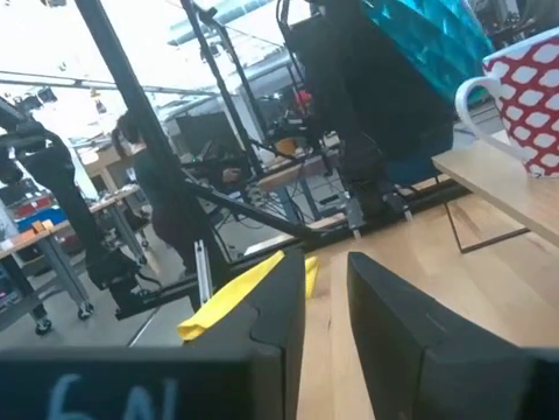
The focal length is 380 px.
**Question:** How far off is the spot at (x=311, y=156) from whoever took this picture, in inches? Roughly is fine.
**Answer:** 91

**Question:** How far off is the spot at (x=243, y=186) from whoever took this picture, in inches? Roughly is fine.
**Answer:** 96

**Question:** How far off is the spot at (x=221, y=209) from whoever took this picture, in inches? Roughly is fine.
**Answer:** 33

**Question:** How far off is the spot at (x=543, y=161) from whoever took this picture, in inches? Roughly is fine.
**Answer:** 12

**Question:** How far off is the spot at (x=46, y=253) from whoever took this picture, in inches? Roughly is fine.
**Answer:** 193

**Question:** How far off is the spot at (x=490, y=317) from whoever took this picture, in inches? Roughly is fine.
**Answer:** 15

